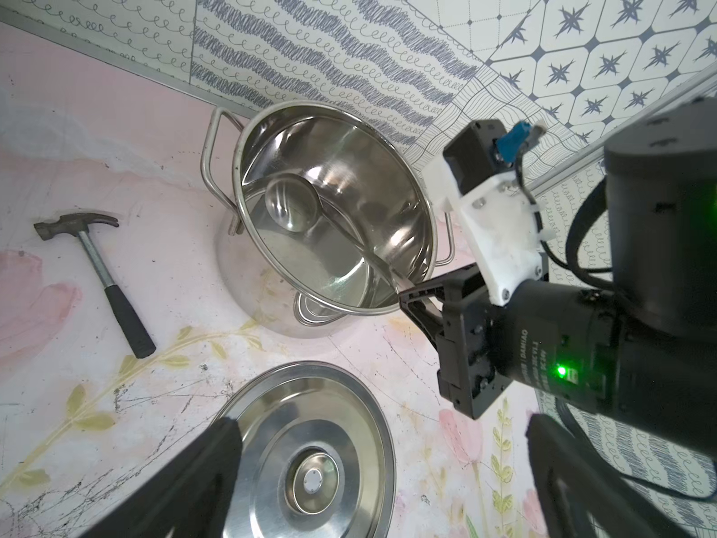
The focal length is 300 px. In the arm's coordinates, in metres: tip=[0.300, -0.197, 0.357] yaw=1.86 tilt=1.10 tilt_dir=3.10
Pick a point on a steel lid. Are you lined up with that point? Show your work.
Steel lid: at (315, 475)
Spot straight below the gripper: (221, 448)
Gap right in the picture ~ 0.109 m
Gap up in the picture ~ -0.026 m
Picture right, in the arm's axes = (cos(yaw), sin(yaw)) = (cos(1.86), sin(1.86)) = (-0.285, 0.958)
Picture up, in the arm's axes = (-sin(yaw), cos(yaw)) = (-0.958, -0.285)
Move = gap right * picture right + gap up * picture up = 0.109 * (-0.285, 0.958) + (-0.026) * (-0.958, -0.285) = (-0.006, 0.112) m
Goal = tip + move = (0.300, -0.197) + (-0.006, 0.112) = (0.294, -0.085) m
Distance to move = sqrt((-0.006)**2 + 0.112**2) = 0.112 m
Lined up (within 0.02 m)? 0.112 >= 0.02, so no
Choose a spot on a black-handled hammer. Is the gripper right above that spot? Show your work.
Black-handled hammer: at (73, 223)
Spot straight below the gripper: (221, 448)
Gap right in the picture ~ -0.200 m
Gap up in the picture ~ 0.196 m
Picture right, in the arm's axes = (cos(yaw), sin(yaw)) = (cos(1.86), sin(1.86)) = (-0.285, 0.958)
Picture up, in the arm's axes = (-sin(yaw), cos(yaw)) = (-0.958, -0.285)
Move = gap right * picture right + gap up * picture up = -0.200 * (-0.285, 0.958) + 0.196 * (-0.958, -0.285) = (-0.131, -0.247) m
Goal = tip + move = (0.300, -0.197) + (-0.131, -0.247) = (0.169, -0.444) m
Distance to move = sqrt((-0.131)**2 + (-0.247)**2) = 0.280 m
Lined up (within 0.02 m)? 0.280 >= 0.02, so no
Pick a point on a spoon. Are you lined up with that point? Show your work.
Spoon: at (295, 208)
Spot straight below the gripper: (221, 448)
Gap right in the picture ~ 0.009 m
Gap up in the picture ~ 0.247 m
Picture right, in the arm's axes = (cos(yaw), sin(yaw)) = (cos(1.86), sin(1.86)) = (-0.285, 0.958)
Picture up, in the arm's axes = (-sin(yaw), cos(yaw)) = (-0.958, -0.285)
Move = gap right * picture right + gap up * picture up = 0.009 * (-0.285, 0.958) + 0.247 * (-0.958, -0.285) = (-0.239, -0.062) m
Goal = tip + move = (0.300, -0.197) + (-0.239, -0.062) = (0.061, -0.259) m
Distance to move = sqrt((-0.239)**2 + (-0.062)**2) = 0.247 m
Lined up (within 0.02 m)? 0.247 >= 0.02, so no
